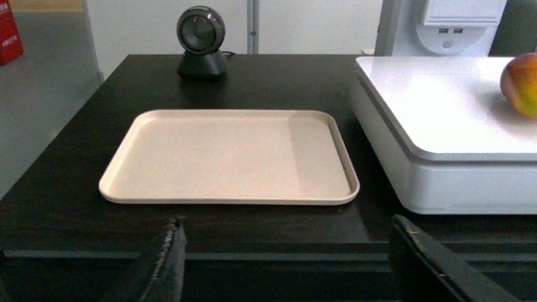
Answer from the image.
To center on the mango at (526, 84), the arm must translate right.
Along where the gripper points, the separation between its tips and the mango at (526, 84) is 302 millimeters.
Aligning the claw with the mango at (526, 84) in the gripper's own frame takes 282 millimeters to the right and 80 millimeters down.
